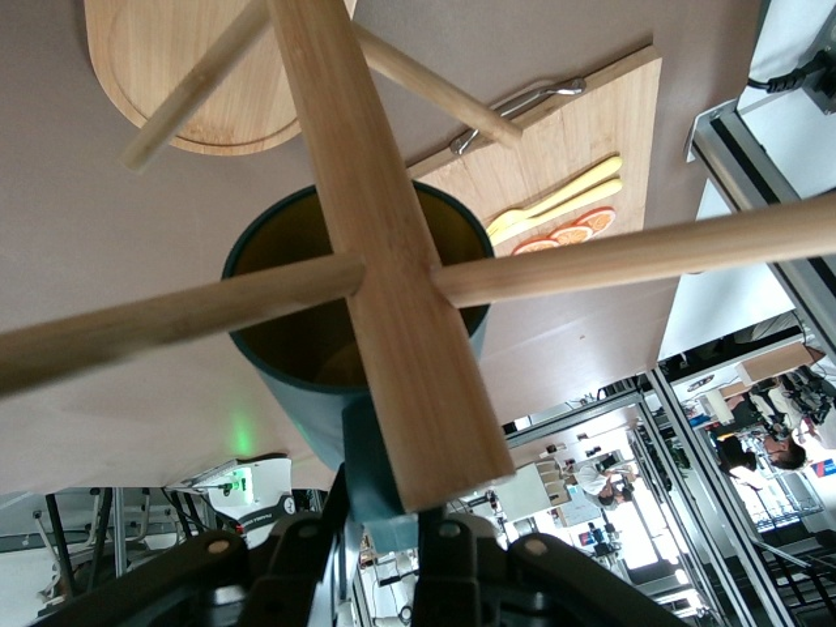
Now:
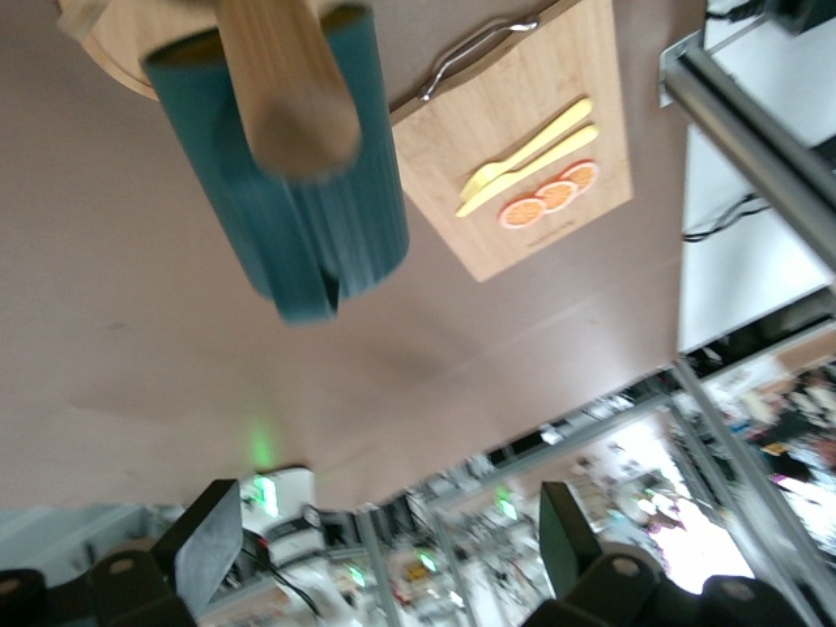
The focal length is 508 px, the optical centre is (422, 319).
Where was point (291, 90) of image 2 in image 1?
[465, 485]
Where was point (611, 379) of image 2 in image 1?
[590, 382]
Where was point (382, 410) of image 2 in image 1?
hidden
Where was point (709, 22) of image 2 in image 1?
[748, 89]
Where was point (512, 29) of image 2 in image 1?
[557, 93]
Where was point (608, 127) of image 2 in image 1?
[632, 180]
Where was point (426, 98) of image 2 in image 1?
[460, 152]
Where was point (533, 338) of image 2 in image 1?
[523, 351]
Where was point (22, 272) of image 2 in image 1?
[18, 295]
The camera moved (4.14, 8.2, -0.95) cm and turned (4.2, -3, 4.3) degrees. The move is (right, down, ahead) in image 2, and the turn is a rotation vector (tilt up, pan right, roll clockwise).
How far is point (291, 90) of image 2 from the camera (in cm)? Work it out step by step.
Match in image 1: (465, 485)
Lens distortion: small
With the camera's turn undone = (465, 485) rotated by (-4.2, 3, -4.3) degrees = (508, 524)
Disparity in y = 524 - 90 = 434 px
Pixels from centre = 524 - 319 = 205 px
Depth = (focal length * move down - pixels from centre * move ahead) / disparity = (508 * 8.2 - 205 * (-0.95)) / 434 = (4165.6 - (-194.75)) / 434 = 4360.35 / 434 = 10.0 cm
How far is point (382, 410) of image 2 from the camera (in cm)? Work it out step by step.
Match in image 1: hidden, so can't triangulate
Estimated depth ≈ 107.5 cm
